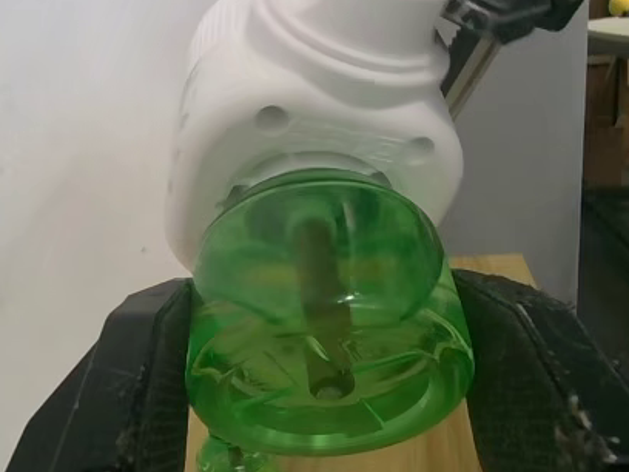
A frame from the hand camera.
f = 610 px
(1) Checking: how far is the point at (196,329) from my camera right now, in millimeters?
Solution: 87 mm
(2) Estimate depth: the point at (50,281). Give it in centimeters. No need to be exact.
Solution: 33 cm
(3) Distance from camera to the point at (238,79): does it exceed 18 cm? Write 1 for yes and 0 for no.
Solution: 0
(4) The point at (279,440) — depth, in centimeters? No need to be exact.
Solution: 9 cm
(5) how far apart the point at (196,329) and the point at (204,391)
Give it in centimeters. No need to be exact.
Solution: 1 cm
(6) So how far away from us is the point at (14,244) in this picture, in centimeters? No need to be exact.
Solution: 30 cm
